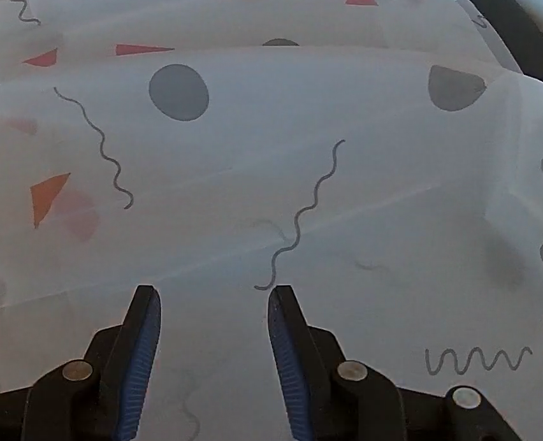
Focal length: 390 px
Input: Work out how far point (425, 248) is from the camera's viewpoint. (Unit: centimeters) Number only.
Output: 18.8
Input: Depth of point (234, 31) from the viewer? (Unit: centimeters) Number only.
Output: 22.7
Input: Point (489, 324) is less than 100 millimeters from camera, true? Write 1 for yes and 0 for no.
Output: 0
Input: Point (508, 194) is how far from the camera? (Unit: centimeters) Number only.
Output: 17.1
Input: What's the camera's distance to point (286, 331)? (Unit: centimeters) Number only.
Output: 9.2
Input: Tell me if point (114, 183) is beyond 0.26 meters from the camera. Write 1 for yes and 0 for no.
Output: 0
